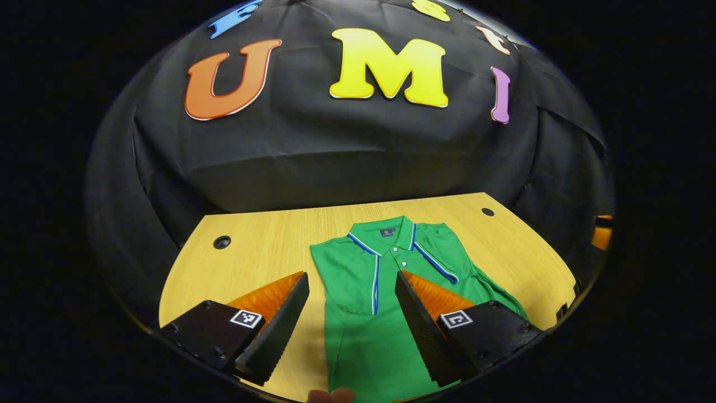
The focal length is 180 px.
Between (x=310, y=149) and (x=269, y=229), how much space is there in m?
0.255

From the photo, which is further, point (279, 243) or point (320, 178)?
point (320, 178)

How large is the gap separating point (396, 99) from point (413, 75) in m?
0.109

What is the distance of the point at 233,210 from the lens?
471 millimetres

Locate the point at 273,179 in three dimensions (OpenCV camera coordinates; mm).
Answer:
(-230, -77, 455)

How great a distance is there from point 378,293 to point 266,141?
465mm

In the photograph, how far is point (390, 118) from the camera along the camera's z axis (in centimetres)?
41.6

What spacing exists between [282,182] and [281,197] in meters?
0.055

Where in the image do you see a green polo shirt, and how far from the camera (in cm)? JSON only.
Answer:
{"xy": [364, 291], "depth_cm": 26.0}

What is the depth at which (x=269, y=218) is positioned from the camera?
1.499 feet

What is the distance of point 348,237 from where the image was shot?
40.0 centimetres

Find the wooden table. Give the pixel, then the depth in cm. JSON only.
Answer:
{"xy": [263, 252], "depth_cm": 33.8}

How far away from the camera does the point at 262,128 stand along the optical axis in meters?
0.378

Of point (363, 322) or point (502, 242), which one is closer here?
point (363, 322)

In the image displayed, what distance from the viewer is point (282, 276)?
0.936 ft

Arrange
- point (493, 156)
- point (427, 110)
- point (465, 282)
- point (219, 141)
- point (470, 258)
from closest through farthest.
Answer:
point (465, 282) → point (470, 258) → point (219, 141) → point (427, 110) → point (493, 156)

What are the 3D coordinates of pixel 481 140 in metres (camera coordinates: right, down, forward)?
(0.449, -0.258, 0.490)

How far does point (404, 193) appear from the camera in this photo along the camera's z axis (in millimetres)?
563

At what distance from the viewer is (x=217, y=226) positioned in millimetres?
398
